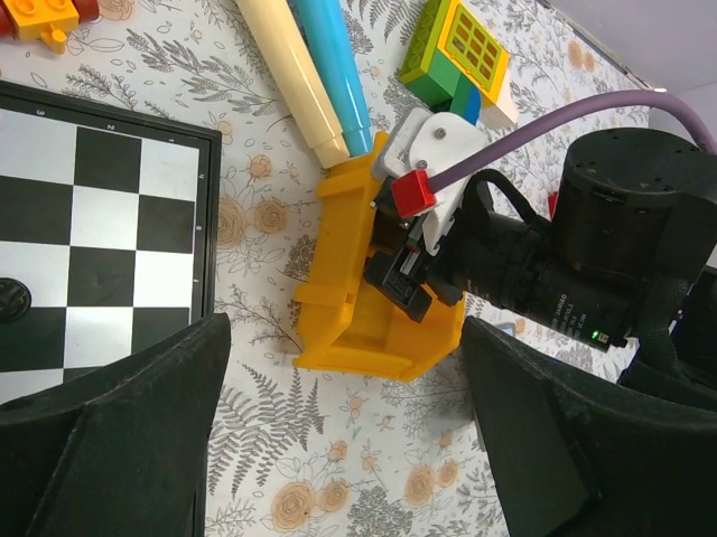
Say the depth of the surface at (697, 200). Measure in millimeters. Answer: 175 mm
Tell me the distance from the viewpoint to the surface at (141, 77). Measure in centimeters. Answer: 29.3 cm
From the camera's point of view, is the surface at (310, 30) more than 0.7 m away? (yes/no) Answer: no
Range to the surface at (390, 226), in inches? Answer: 12.6 in
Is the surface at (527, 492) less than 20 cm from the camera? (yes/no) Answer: yes
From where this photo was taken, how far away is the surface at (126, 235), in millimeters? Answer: 270 mm
